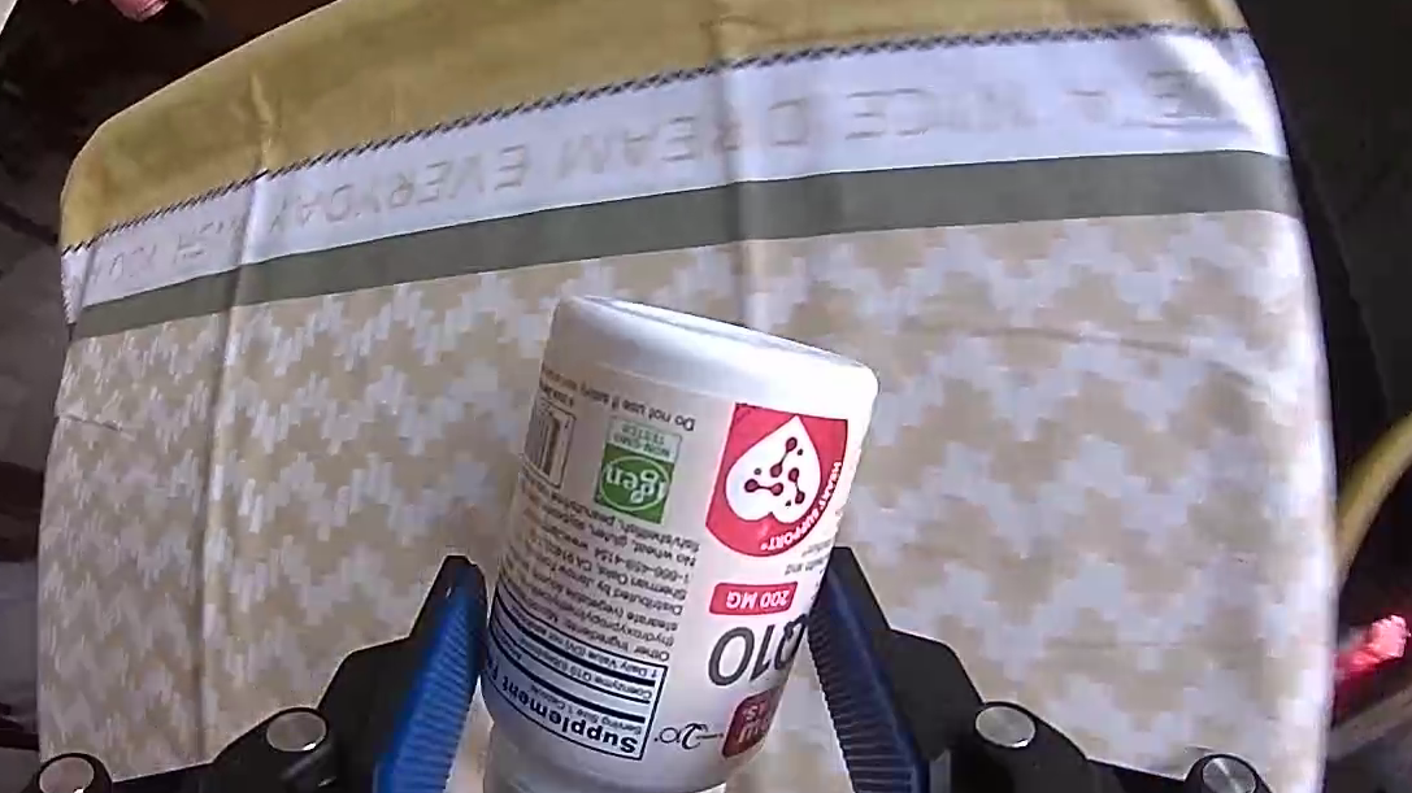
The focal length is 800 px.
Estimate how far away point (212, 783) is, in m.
0.065
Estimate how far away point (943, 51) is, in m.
0.254
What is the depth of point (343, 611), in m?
0.287
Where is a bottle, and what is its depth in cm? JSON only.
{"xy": [690, 456], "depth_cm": 9.2}
